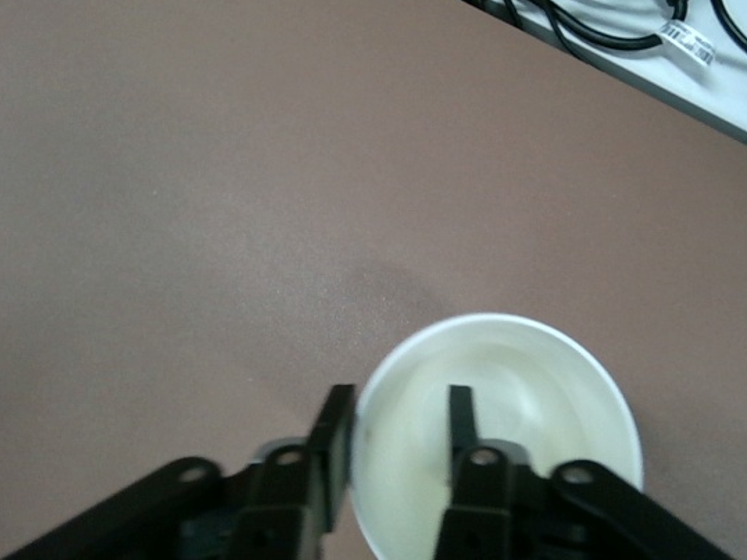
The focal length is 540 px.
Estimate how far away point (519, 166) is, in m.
0.249
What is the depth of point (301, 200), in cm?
25.0
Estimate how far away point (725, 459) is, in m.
0.214
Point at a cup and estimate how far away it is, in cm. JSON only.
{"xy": [544, 396], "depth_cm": 17.7}
